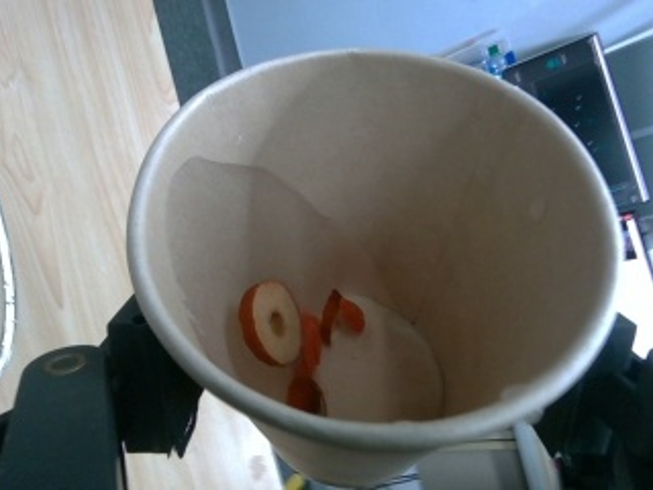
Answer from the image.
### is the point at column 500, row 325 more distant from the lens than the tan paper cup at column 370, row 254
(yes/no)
no

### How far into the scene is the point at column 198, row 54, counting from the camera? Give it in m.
Approximately 1.568m.

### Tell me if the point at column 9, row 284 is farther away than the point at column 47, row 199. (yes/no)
no

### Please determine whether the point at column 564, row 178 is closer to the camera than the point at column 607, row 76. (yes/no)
yes

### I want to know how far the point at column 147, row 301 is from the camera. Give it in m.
It's 0.061m away.

